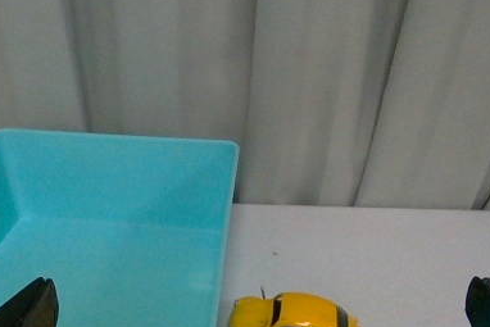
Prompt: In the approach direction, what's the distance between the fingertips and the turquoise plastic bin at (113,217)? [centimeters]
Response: Moving straight along its axis, the tool tip reaches the level of the turquoise plastic bin at (113,217) after 36.4 centimeters.

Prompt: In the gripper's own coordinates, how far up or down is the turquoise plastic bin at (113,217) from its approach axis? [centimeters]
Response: In the end effector's frame, the vertical correction needed to align with the turquoise plastic bin at (113,217) is 23.7 centimeters down.

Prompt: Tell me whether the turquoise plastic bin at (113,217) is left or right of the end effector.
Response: The turquoise plastic bin at (113,217) is positioned to the gripper's left.

